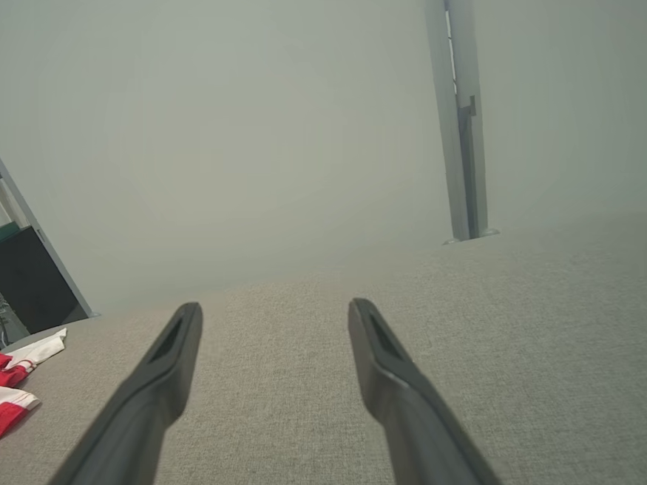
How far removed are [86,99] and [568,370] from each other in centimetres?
88.5

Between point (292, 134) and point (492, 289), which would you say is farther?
point (292, 134)

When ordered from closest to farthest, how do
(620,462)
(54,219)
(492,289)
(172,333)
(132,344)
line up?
(172,333), (620,462), (492,289), (132,344), (54,219)

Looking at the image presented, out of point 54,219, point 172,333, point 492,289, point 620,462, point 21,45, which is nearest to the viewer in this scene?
point 172,333

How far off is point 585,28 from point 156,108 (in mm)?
757

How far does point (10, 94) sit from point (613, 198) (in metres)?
1.235

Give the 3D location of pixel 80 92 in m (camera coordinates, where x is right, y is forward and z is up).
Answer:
(-0.497, 0.712, 0.311)

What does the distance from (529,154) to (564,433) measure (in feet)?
2.080

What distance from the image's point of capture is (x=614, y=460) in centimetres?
20.1

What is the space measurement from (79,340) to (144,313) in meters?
0.102

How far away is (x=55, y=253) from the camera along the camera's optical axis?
0.859m

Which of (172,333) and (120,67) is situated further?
(120,67)

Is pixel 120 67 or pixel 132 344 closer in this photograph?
pixel 132 344

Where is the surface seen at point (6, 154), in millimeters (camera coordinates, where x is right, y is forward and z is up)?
(-735, 764, 210)

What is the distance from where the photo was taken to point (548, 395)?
0.246m

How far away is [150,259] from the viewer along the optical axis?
2.808 feet

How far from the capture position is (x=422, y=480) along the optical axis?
0.197ft

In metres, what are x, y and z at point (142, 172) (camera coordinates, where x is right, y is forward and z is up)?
(-0.399, 0.773, 0.156)

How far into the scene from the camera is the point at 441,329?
32.7 cm

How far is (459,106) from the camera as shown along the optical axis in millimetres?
720

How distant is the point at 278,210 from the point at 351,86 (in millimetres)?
272

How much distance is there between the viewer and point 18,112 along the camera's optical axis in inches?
28.64

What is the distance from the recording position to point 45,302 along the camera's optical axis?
4.766ft
